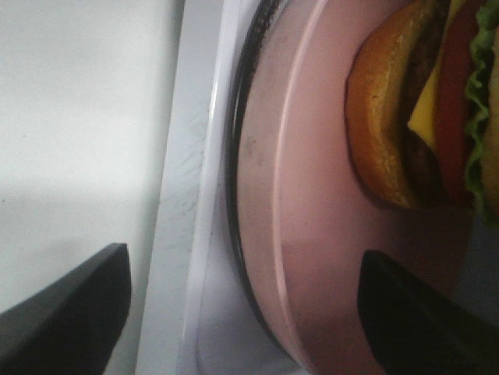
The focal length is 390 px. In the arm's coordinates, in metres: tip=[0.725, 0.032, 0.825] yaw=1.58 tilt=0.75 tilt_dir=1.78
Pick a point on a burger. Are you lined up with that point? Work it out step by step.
Burger: at (422, 107)
Going straight down, the gripper lands at: (193, 245)
Offset right in the picture: about 0.087 m
Offset up in the picture: about 0.048 m
Picture right, in the arm's axes = (cos(yaw), sin(yaw)) = (cos(1.58), sin(1.58)) = (-0.009, 1.000)
Picture up, in the arm's axes = (-sin(yaw), cos(yaw)) = (-1.000, -0.009)
Move = offset right * picture right + offset up * picture up = 0.087 * (-0.009, 1.000) + 0.048 * (-1.000, -0.009) = (-0.049, 0.087) m
Target = tip + move = (0.725, 0.032) + (-0.049, 0.087) = (0.676, 0.119) m
Length of the move = sqrt((-0.049)^2 + 0.087^2) = 0.100 m
Lined up (within 0.02 m)? 0.100 >= 0.02, so no
